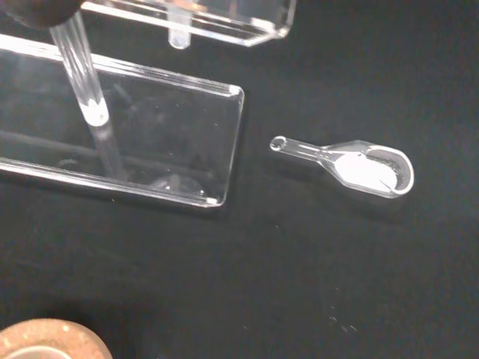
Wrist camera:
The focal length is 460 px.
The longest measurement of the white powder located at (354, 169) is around 5 centimetres.
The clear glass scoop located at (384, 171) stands 2 centimetres high.
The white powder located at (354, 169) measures 2 centimetres across.
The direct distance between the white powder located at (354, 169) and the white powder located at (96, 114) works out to 19 centimetres.
